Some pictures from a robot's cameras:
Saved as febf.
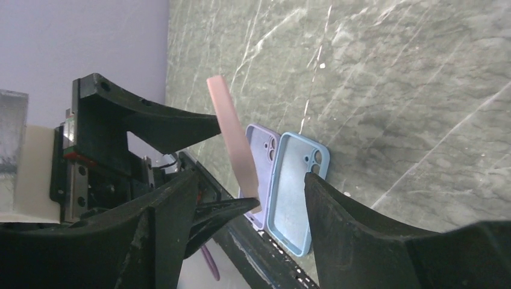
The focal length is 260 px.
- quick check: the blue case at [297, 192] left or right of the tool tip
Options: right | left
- right
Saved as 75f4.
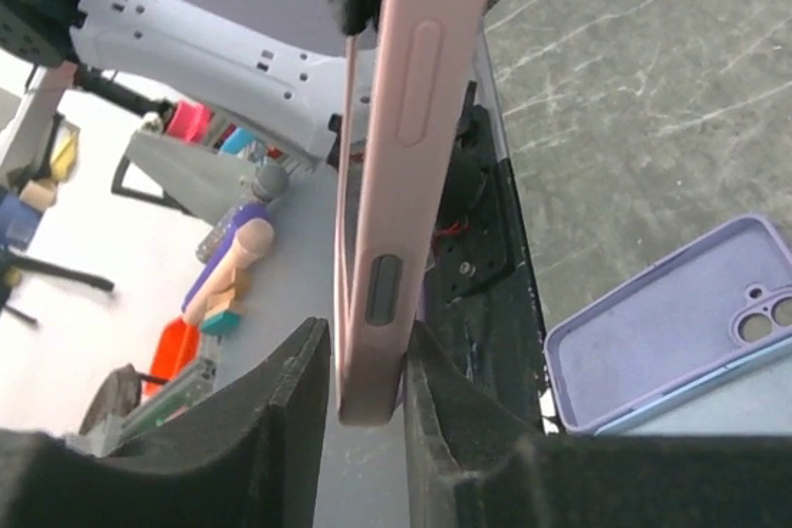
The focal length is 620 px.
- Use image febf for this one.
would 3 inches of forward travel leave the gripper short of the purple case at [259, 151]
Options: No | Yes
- Yes
